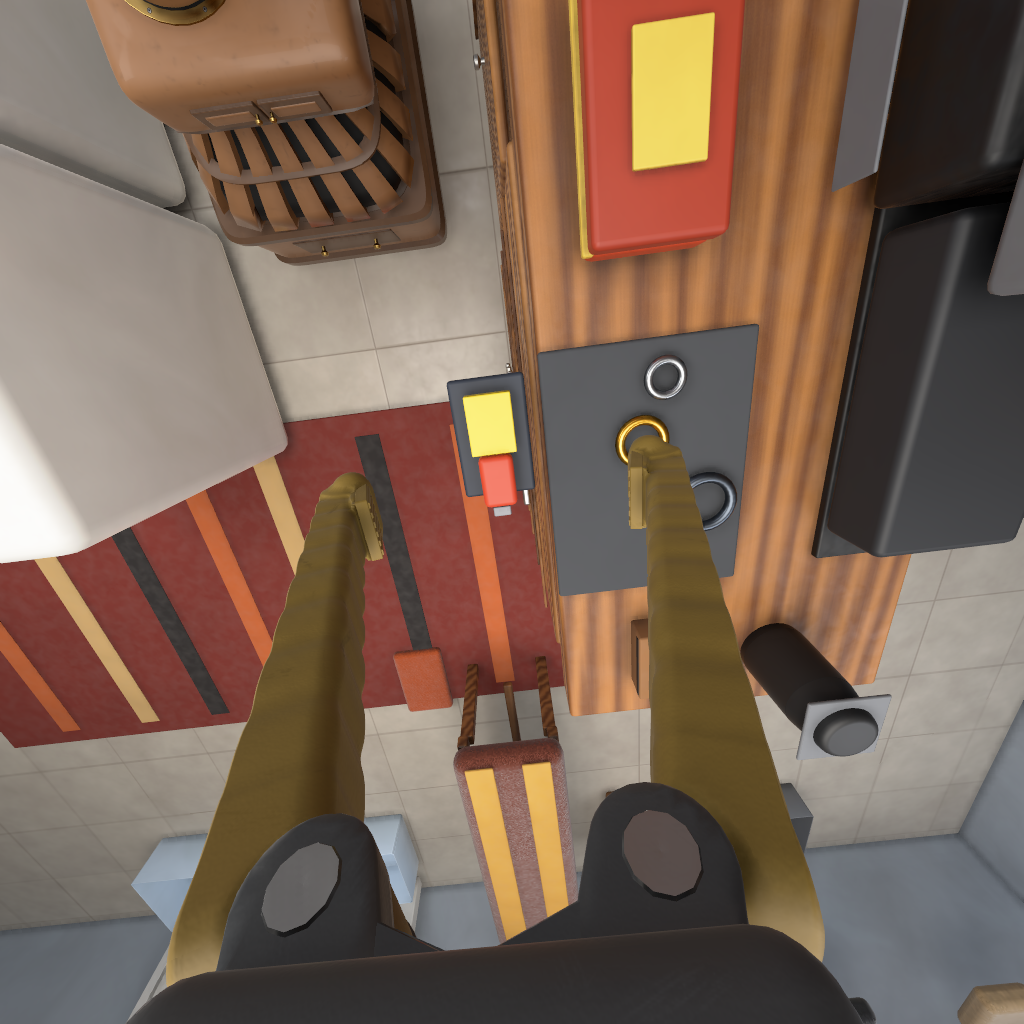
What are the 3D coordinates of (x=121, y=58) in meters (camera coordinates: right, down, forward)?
(-0.557, -0.647, 0.578)

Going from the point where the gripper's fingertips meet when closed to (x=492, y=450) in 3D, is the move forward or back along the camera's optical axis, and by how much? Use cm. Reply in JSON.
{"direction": "forward", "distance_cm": 29.9}

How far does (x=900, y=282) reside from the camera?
44.5cm

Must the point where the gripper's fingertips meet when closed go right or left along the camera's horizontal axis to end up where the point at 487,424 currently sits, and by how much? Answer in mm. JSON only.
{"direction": "left", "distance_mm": 26}

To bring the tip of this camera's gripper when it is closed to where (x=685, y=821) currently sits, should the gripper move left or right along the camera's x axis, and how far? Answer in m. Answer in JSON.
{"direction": "right", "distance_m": 0.028}

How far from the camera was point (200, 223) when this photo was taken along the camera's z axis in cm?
123.7

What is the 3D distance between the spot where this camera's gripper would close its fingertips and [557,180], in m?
0.42

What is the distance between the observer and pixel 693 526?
5.30 inches

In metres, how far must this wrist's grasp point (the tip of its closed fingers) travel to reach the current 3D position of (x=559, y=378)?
0.34

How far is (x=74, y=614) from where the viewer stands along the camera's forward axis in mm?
1734

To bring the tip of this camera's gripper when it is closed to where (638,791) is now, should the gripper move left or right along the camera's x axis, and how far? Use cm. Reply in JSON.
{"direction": "right", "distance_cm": 2.4}

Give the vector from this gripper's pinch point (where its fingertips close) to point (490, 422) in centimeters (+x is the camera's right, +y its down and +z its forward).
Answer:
(-2.2, -10.0, 28.5)

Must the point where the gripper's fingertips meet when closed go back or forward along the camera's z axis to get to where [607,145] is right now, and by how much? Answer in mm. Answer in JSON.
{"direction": "forward", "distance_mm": 145}

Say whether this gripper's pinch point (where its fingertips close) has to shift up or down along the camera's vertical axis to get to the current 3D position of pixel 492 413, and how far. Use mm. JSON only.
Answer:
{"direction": "up", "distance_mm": 111}

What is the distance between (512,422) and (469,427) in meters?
0.06

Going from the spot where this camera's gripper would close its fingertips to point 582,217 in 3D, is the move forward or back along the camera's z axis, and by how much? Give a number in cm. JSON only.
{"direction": "forward", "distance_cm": 19.1}

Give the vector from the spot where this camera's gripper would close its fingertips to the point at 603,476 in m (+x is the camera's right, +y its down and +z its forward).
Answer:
(0.136, -0.036, 0.341)

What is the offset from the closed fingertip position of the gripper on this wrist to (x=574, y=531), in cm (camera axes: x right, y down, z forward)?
(9.9, 4.3, 37.3)

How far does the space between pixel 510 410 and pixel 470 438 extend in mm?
63

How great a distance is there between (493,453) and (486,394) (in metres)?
0.07
